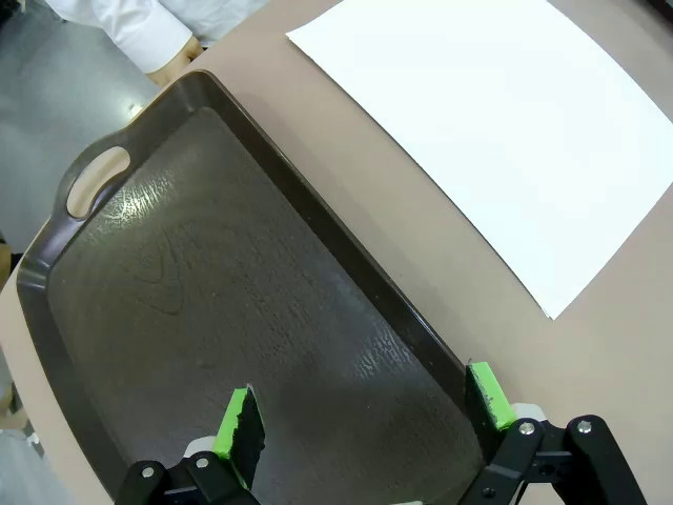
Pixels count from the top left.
Q: Taking the surface at 426,450 as the reference, how far behind it is the surface at 360,95 in depth?
A: How much farther the surface at 360,95 is than the surface at 426,450 from the camera: 4.9cm.
Q: Figure out whether the surface at 514,438 or the surface at 338,143 is nearer the camera.
A: When the surface at 338,143 and the surface at 514,438 are compared by distance to the camera, the closer is the surface at 514,438.
Q: How far away does the surface at 424,179 sit from the point where this was shot?
A: Looking through the camera, the surface at 424,179 is about 24.9cm away.
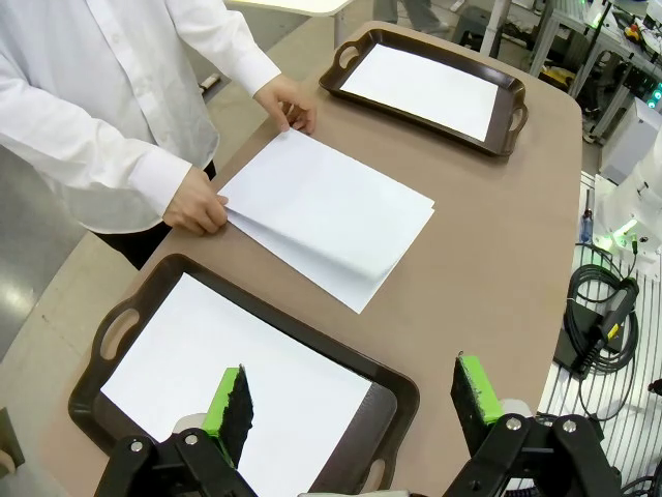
Q: Taking the surface at 92,96 as the reference, how far behind it is the surface at 601,439 in depth?
A: How much farther the surface at 601,439 is than the surface at 92,96 from the camera: 7.8cm.
Q: Figure out whether the surface at 498,106 or the surface at 591,139 is nearer the camera.
A: When the surface at 591,139 and the surface at 498,106 are compared by distance to the camera, the closer is the surface at 498,106.
Q: How far away does the surface at 148,210 sit from the point where this was shot?
A: Looking through the camera, the surface at 148,210 is about 65.1cm away.
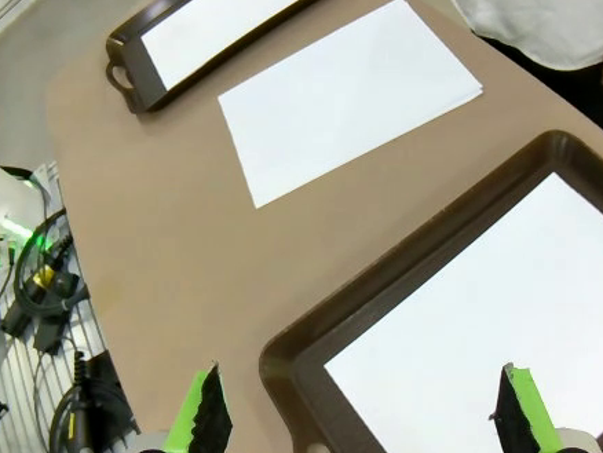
Q: Taking the surface at 405,226 as the reference, how far behind it is the surface at 336,102 in depth?
A: How much farther the surface at 336,102 is than the surface at 405,226 from the camera: 10.9cm.
Q: Figure out whether the surface at 229,47 or the surface at 113,18 is nearer the camera.
A: When the surface at 113,18 and the surface at 229,47 are compared by distance to the camera, the closer is the surface at 229,47.
Q: How far away does the surface at 101,368 sit from the point where this was shot?
A: Looking through the camera, the surface at 101,368 is about 73.1cm away.
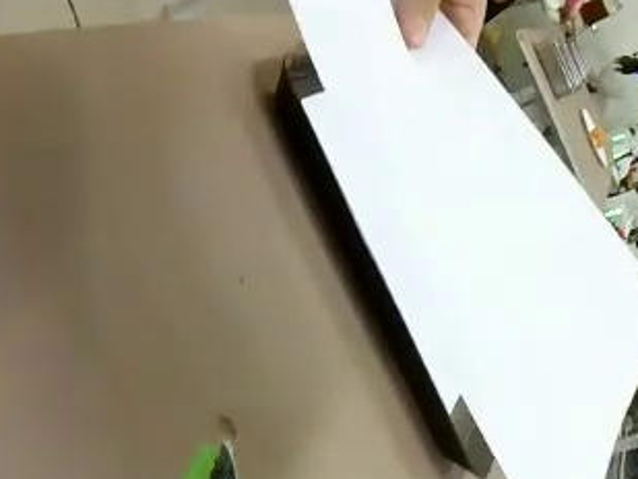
Q: Figure out whether the surface at 288,197 or the surface at 149,300 is nearer the camera.
A: When the surface at 149,300 and the surface at 288,197 are compared by distance to the camera, the closer is the surface at 149,300.
Q: How far away does the surface at 62,226 sit from the point where this was shot?
A: Looking through the camera, the surface at 62,226 is about 36.3cm away.
